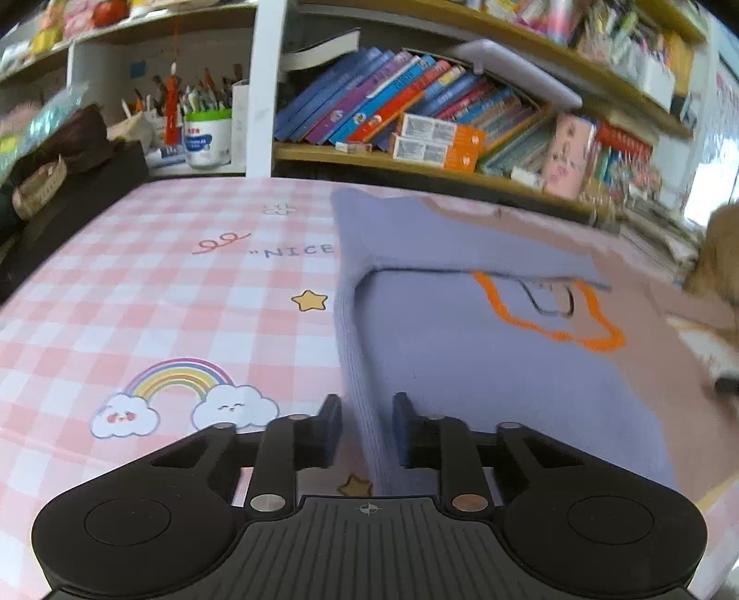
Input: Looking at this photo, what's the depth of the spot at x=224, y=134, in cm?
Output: Depth: 48.6cm.
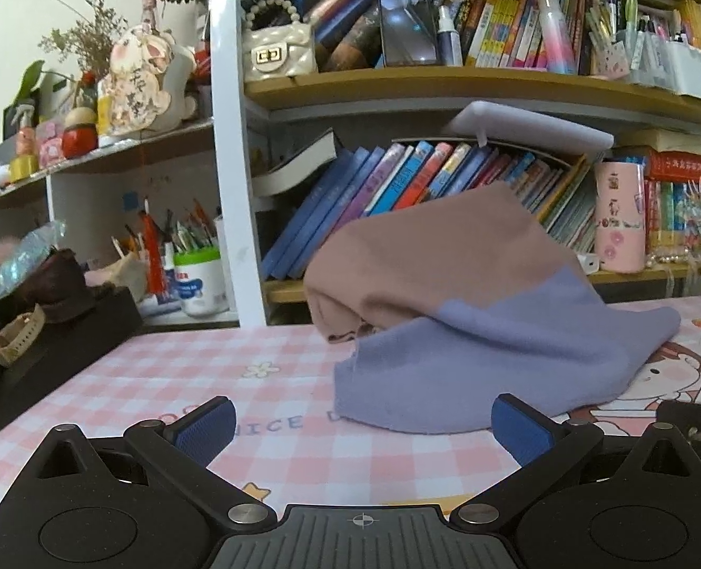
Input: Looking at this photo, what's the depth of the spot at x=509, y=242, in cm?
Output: Depth: 47.8cm.
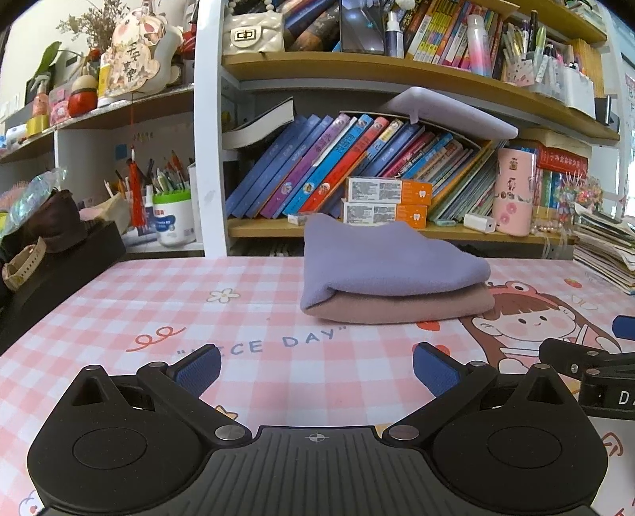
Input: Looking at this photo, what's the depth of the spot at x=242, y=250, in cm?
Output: Depth: 50.2cm.
